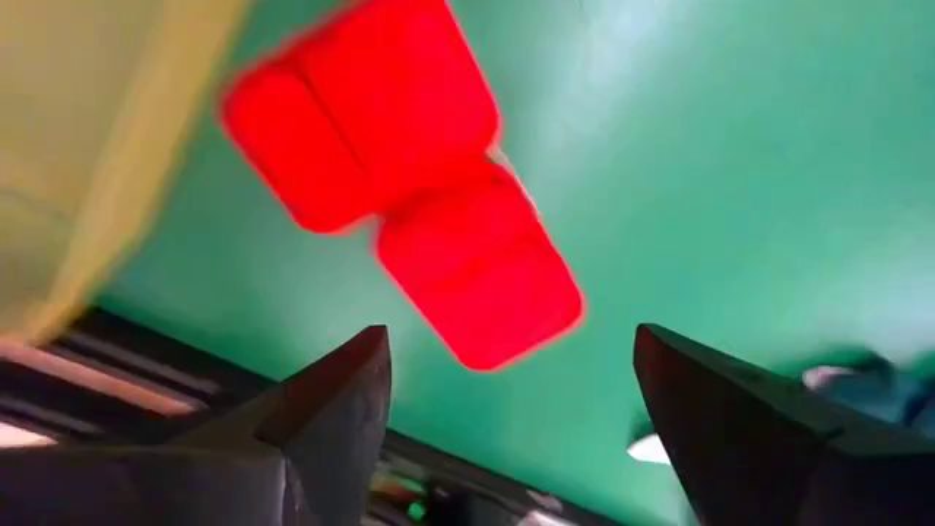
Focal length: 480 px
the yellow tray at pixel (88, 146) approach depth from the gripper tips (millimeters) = 101
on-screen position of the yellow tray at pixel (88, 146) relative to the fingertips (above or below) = above
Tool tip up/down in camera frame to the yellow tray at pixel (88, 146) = up
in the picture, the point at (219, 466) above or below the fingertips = below
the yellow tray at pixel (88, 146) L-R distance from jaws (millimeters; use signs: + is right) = -168
